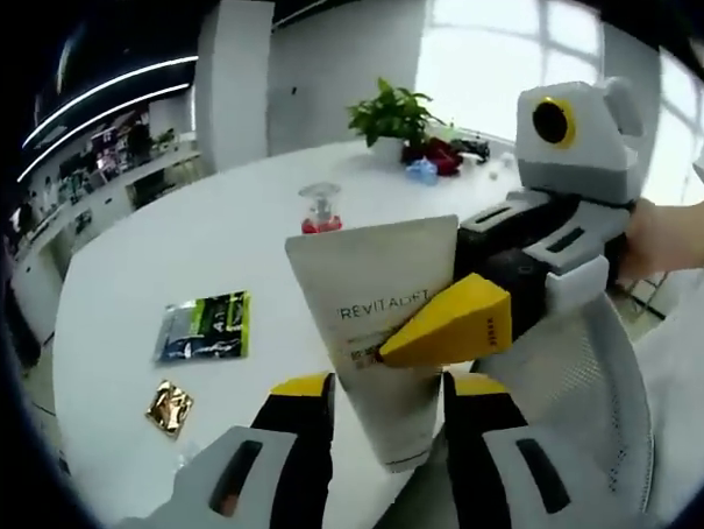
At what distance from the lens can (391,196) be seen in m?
0.678

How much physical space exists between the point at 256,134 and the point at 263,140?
0.150 metres

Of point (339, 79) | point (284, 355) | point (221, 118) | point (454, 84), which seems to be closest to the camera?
point (284, 355)

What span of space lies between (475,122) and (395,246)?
2.338 m

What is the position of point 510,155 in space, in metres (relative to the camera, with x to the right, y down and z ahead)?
(1.057, -0.760, 1.309)

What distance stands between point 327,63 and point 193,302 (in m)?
2.992

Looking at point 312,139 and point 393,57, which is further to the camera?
point 312,139

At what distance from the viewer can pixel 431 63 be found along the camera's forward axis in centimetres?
163.0

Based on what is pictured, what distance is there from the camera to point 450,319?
0.241 feet

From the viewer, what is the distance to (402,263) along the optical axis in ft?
0.268

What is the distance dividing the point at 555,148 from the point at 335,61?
9.928ft

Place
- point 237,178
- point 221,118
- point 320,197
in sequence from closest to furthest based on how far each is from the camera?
1. point 320,197
2. point 237,178
3. point 221,118

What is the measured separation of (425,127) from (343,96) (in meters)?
1.944

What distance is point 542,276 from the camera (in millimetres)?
69

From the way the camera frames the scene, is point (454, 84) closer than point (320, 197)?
No

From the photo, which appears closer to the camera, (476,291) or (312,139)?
(476,291)

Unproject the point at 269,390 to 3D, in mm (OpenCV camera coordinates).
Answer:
(-94, 137, 235)

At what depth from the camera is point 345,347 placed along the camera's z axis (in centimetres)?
9.0

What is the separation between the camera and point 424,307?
8.7 cm

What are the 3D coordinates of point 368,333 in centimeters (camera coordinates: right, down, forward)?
(0.6, 2.5, 8.8)

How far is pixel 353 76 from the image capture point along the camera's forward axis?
2.106m

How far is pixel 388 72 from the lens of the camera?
1.907m

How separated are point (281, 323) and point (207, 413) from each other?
0.511 ft
